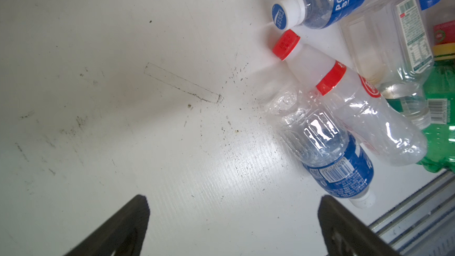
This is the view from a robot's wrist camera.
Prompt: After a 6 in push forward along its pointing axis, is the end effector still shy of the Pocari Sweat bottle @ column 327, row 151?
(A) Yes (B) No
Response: (B)

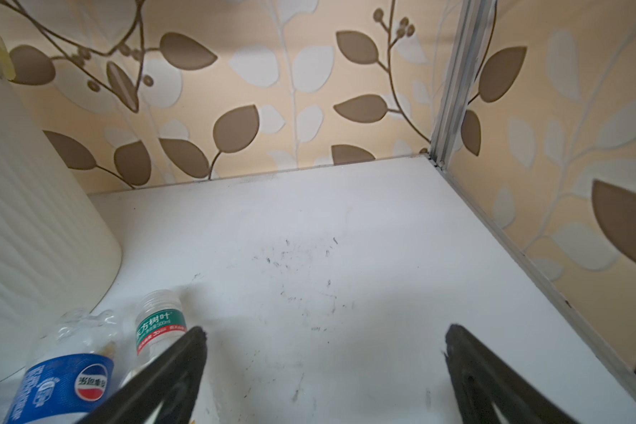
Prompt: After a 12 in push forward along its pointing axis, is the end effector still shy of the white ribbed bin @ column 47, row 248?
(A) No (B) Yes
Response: (A)

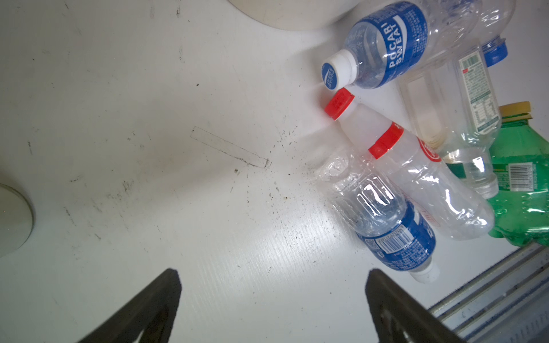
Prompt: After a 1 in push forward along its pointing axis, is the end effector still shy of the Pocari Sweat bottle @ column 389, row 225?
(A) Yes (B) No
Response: (A)

